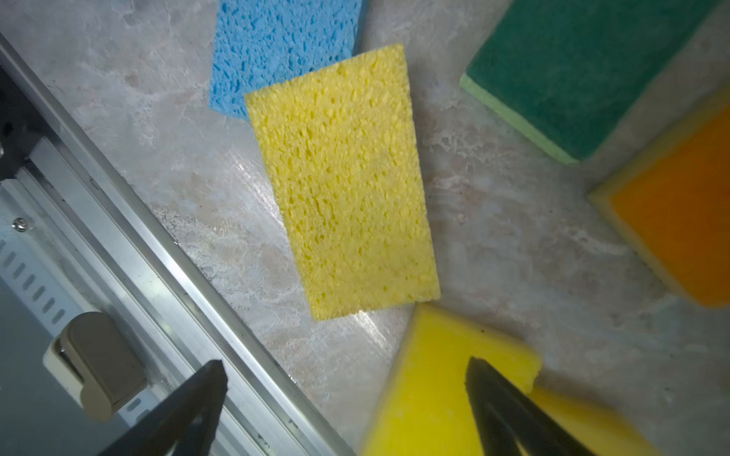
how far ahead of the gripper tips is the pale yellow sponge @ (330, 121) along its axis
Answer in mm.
70 millimeters in the pointing direction.
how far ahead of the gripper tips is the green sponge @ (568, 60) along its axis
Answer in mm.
70 millimeters in the pointing direction.
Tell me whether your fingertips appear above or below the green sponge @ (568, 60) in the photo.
The fingertips appear below the green sponge @ (568, 60) in the photo.
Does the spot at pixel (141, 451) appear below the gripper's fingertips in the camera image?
Yes.
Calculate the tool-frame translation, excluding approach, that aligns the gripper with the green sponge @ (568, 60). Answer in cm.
It's 10 centimeters right and 10 centimeters up.
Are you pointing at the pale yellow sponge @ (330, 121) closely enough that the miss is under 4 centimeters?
no
